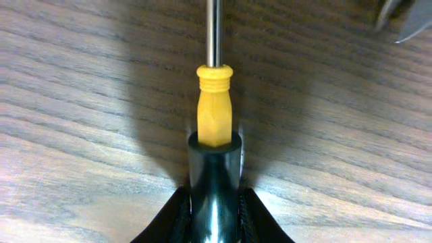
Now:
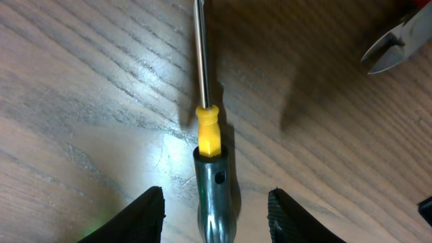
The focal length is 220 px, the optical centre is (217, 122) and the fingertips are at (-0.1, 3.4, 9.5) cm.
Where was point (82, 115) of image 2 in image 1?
[76, 197]
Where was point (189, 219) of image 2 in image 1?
out of view
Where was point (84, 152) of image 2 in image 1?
[95, 231]
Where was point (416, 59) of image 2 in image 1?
out of view
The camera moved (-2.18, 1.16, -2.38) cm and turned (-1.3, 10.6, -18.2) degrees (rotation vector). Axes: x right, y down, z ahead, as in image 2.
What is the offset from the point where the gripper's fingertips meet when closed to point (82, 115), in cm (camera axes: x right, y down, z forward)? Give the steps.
Match in image 1: (76, 197)
Lens distortion: small
Without the rotation = (76, 197) rotated by (1.3, -10.6, 18.2) degrees = (-8, 141)
Disparity in x = -8 - 82 = -90 px
Pixels from centre = -8 - 217 = -225 px
Depth = (focal length * move right - pixels from centre * move ahead) / disparity = (220 * (-2.18) - (-225) * (-2.38)) / (-90) = (-479.6 - 535.5) / (-90) = -1015.1 / (-90) = 11.3 cm
Right of the camera = (x - centre x) * depth / focal length = (82 - 217) * 11.3 / 220 = -6.9 cm
Down from the camera = (y - centre y) * depth / focal length = (115 - 122) * 11.3 / 220 = -0.4 cm
From the fingertips = (right, down, depth) - fingertips = (-6.9, -0.4, 11.3) - (-0.1, 3.4, 9.5) = (-6.8, -3.8, 1.8) cm
If I closed now, would that point be between the fingertips? no
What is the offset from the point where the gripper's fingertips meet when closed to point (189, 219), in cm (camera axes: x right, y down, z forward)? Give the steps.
Match in image 1: out of view, so can't triangulate
Depth: about 14.9 cm
Right of the camera = (x - centre x) * depth / focal length = (189 - 217) * 14.9 / 220 = -1.9 cm
Down from the camera = (y - centre y) * depth / focal length = (219 - 122) * 14.9 / 220 = 6.6 cm
From the fingertips = (right, down, depth) - fingertips = (-1.9, 6.6, 14.9) - (-0.1, 3.4, 9.5) = (-1.8, 3.2, 5.4) cm
If I closed now, would that point be between the fingertips? no
